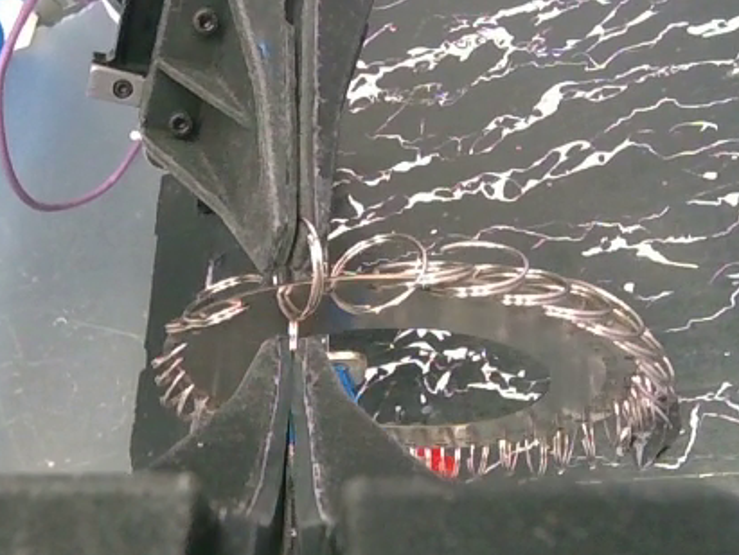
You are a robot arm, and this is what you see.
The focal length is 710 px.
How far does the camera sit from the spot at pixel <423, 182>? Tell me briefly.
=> From the lens, the spot at pixel <423, 182> is about 20.7 inches away.
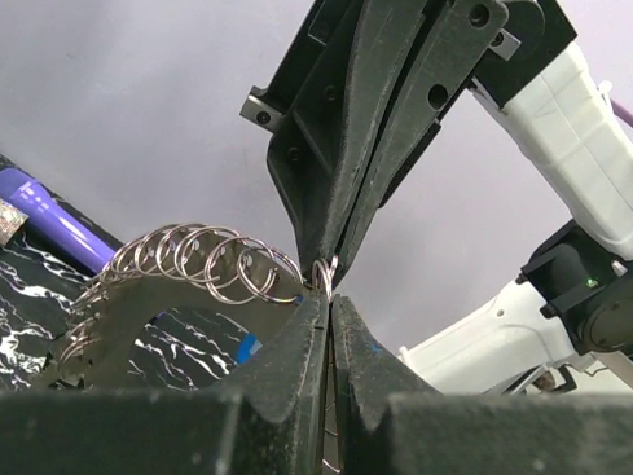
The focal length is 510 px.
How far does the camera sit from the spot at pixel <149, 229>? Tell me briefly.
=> From the lens, the spot at pixel <149, 229> is about 27.8 inches away.
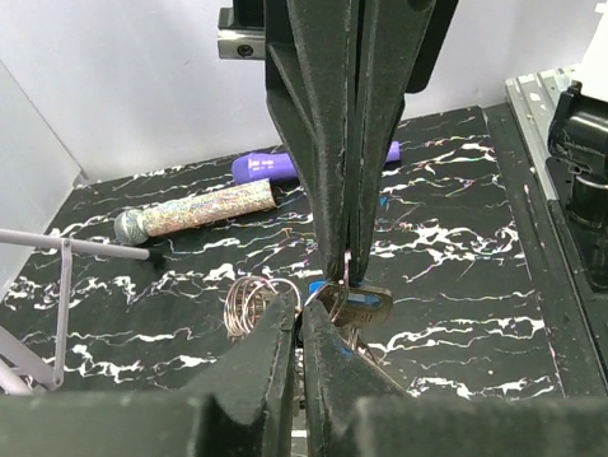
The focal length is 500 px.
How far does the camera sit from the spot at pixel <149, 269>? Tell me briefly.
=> From the lens, the spot at pixel <149, 269> is about 26.3 inches away.
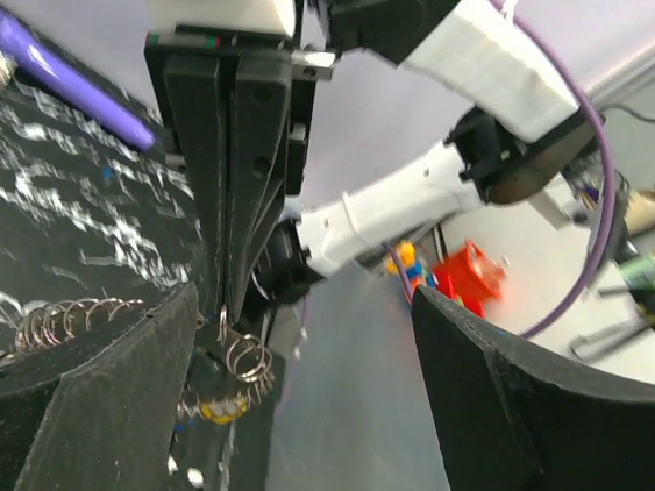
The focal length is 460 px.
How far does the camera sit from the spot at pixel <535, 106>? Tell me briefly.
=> From the lens, the spot at pixel <535, 106> is about 14.8 inches away.
